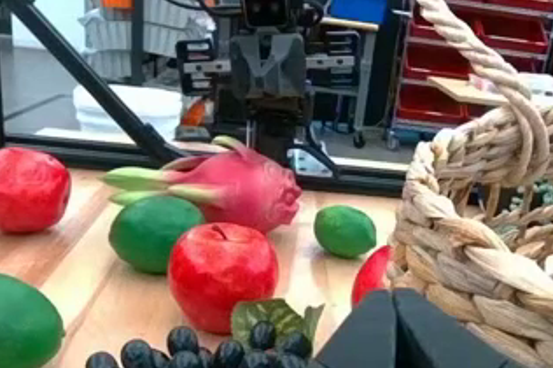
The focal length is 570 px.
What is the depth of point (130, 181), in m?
0.544
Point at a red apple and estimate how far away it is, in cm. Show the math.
Pixel: (223, 272)
Opposite edges: (180, 306), (261, 235)
Apparent span = sqrt((261 - 180)^2 + (306 - 235)^2) = 108 px
Physical span: about 7.5 cm
Distance from the camera = focal length * physical span / apparent span = 570 * 7.5 / 108 = 39.6 cm
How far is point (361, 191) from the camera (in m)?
0.755
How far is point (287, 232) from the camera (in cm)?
60.8
